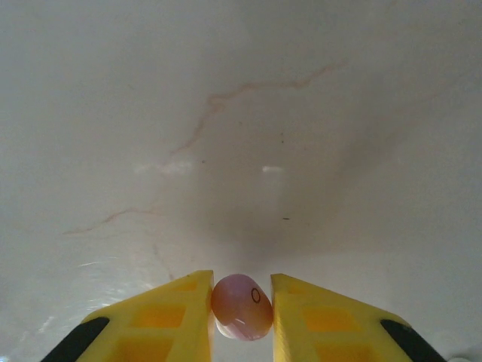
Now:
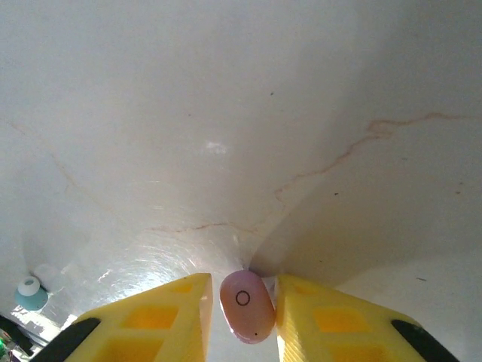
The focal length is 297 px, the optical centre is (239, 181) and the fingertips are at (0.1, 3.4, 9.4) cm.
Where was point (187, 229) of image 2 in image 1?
[96, 225]
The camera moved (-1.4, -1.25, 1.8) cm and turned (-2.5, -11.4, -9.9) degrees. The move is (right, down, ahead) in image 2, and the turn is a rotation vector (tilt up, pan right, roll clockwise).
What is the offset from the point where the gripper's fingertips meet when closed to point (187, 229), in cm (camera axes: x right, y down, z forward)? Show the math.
Same point in image 1: (96, 225)
Lens distortion: small
Without the rotation = (96, 225) rotated by (2.5, 11.4, 9.9) degrees = (160, 191)
Parallax in y = 191 - 229 = -38 px
Pixels from centre = 191 - 181 = 10 px
Depth = (focal length * move down - pixels from centre * move ahead) / parallax = (297 * (-1.25) - 10 * 1.8) / (-38) = (-371.25 - 18) / (-38) = -389.25 / (-38) = 10.2 cm
Right of the camera = (x - centre x) * depth / focal length = (187 - 239) * 10.2 / 297 = -1.8 cm
Down from the camera = (y - centre y) * depth / focal length = (229 - 181) * 10.2 / 297 = 1.6 cm
Offset = (right, down, depth) - fingertips = (-1.8, 1.6, 10.2) - (0.1, 3.4, 9.4) = (-1.9, -1.8, 0.8) cm
Between the fingers? maybe
